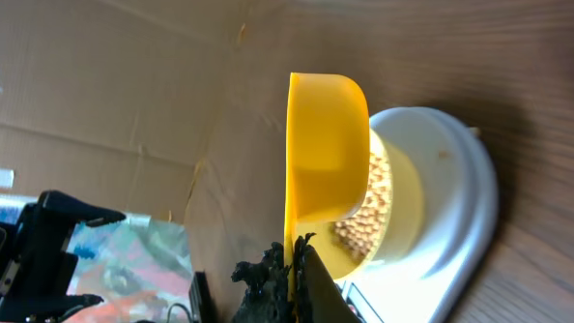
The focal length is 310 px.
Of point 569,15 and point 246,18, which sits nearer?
point 569,15

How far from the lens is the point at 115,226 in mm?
991

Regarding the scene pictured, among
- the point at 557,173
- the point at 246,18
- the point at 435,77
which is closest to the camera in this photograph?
the point at 557,173

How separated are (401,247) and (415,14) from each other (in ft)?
0.793

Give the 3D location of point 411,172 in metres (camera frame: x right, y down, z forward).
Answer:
(0.084, 0.008, 0.214)

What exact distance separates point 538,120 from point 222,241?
585 mm

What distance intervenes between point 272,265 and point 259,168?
1.640 feet

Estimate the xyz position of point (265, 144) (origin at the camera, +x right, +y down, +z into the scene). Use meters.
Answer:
(-0.041, -0.031, 0.580)

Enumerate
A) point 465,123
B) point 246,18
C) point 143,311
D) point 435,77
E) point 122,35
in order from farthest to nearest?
1. point 143,311
2. point 246,18
3. point 122,35
4. point 435,77
5. point 465,123

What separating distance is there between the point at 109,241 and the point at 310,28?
915mm

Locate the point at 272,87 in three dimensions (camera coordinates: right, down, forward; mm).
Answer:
(-30, -146, 616)

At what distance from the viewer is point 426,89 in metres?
0.285

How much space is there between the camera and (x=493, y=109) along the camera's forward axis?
0.748 feet

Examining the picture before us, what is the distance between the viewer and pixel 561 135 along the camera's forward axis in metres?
0.189

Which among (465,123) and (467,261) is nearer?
(467,261)

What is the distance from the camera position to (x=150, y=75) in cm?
87.9

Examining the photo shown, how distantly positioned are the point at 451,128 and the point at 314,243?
13.8 centimetres

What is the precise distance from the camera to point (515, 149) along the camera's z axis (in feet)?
0.687

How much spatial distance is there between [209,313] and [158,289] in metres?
0.624

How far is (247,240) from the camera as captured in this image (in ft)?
1.822

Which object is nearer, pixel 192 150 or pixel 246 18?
pixel 246 18

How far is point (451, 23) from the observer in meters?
0.277

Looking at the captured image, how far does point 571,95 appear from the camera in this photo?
190 millimetres
